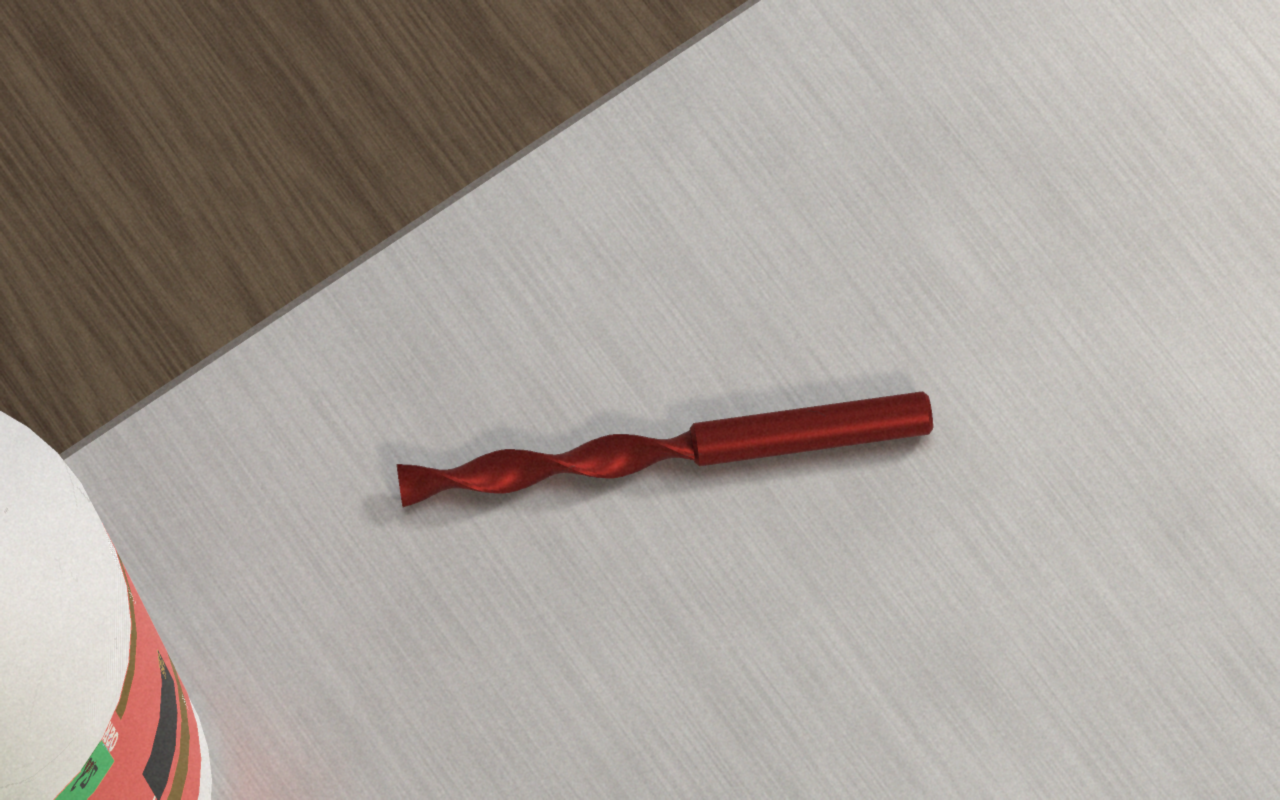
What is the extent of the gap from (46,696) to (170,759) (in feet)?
0.234

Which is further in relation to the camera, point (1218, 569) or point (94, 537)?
point (1218, 569)

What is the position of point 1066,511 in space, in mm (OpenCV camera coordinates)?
(69, 18, 637)

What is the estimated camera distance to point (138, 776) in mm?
558

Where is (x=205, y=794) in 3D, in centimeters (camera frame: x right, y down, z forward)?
(-6.8, 6.2, 61.7)

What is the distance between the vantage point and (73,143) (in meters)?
1.405

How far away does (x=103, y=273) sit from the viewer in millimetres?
1390

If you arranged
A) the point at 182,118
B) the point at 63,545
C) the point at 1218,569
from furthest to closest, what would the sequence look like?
the point at 182,118
the point at 1218,569
the point at 63,545

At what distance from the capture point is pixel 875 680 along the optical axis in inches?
24.73

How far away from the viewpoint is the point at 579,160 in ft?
2.155

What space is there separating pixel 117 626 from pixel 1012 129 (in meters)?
0.204

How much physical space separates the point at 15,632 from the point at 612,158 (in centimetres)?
18.6

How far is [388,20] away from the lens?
4.655ft

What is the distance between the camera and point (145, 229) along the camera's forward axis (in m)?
1.395

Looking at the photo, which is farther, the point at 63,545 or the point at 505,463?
the point at 505,463

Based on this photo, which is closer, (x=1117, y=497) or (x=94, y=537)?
(x=94, y=537)

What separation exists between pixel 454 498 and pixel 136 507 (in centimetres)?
5.2

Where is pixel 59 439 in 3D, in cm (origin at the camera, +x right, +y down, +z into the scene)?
(-20.2, 1.4, 137.0)

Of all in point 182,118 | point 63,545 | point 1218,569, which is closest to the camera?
point 63,545

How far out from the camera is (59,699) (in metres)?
0.510

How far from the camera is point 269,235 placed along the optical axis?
1393mm

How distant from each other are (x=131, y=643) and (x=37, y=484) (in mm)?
31

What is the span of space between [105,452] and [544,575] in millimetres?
75
